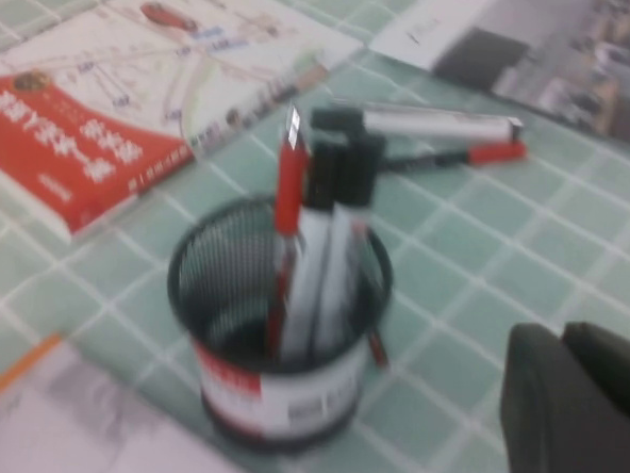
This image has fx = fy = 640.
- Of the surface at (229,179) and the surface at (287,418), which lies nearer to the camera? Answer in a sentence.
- Weighing the surface at (229,179) against the surface at (287,418) for camera distance, the nearer is the surface at (287,418).
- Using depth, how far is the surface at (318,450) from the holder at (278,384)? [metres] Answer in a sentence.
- The distance from the surface at (318,450) to the holder at (278,384) is 0.075 metres.
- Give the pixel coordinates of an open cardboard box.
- I can't spot any open cardboard box.
